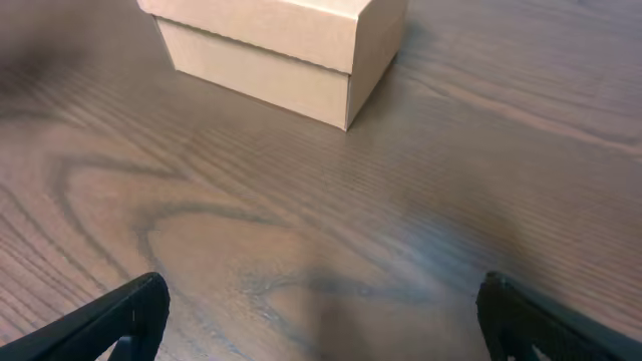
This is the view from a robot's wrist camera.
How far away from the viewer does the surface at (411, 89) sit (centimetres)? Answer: ~30.6 centimeters
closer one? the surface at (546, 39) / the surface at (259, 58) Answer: the surface at (259, 58)
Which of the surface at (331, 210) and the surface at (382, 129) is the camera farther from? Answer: the surface at (382, 129)
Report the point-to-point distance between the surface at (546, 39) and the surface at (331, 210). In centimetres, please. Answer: ~32.3 centimeters
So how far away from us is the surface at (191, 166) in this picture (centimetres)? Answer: ~25.6 centimeters
